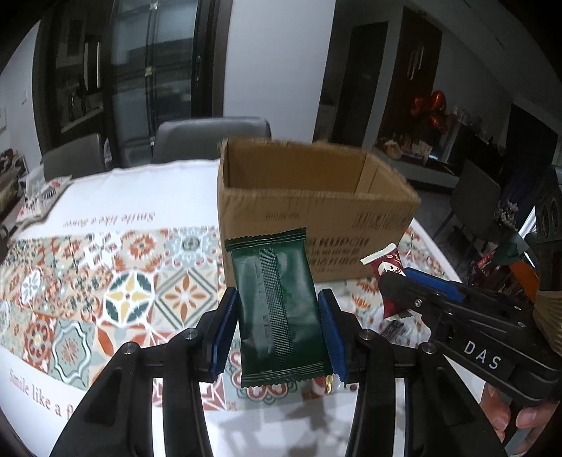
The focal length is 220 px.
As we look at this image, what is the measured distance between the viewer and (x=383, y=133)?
6.826ft

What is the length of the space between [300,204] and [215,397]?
0.215 meters

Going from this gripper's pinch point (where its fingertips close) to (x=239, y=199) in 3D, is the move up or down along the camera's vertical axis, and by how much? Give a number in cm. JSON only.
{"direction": "up", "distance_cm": 6.8}

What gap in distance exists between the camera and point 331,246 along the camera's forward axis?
0.241 meters

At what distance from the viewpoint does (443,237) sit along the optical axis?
5.372 feet

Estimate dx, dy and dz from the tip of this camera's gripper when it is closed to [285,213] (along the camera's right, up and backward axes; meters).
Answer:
(0.007, 0.058, -0.067)

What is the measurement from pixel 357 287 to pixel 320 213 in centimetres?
15.9

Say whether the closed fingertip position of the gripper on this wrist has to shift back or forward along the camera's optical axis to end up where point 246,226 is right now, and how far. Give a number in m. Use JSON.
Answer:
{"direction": "forward", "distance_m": 0.071}

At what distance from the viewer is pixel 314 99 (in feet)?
3.715

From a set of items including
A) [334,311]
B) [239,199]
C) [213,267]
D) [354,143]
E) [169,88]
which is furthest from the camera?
[354,143]

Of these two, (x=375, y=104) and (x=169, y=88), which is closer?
(x=169, y=88)

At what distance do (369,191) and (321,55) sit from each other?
1.184 metres

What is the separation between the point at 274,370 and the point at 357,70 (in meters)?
3.418

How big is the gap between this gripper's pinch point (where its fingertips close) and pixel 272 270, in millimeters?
18

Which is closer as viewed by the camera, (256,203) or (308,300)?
(308,300)

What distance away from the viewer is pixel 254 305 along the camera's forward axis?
0.375 ft

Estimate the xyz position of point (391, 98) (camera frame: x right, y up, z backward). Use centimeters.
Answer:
(124.3, 154.7, -177.7)

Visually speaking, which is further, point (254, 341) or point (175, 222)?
point (175, 222)

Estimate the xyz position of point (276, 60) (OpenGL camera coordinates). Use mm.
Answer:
(-11, 1017, -922)

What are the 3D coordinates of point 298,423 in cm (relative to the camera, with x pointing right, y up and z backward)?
(2.1, -19.0, -16.3)

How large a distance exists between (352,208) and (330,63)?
3.618 meters

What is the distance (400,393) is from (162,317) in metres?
0.315

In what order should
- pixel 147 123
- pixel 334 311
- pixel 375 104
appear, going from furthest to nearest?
pixel 375 104 → pixel 147 123 → pixel 334 311

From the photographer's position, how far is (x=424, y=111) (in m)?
1.752

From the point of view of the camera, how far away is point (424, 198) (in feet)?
7.361

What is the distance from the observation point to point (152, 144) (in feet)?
3.966

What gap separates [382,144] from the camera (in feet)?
6.720
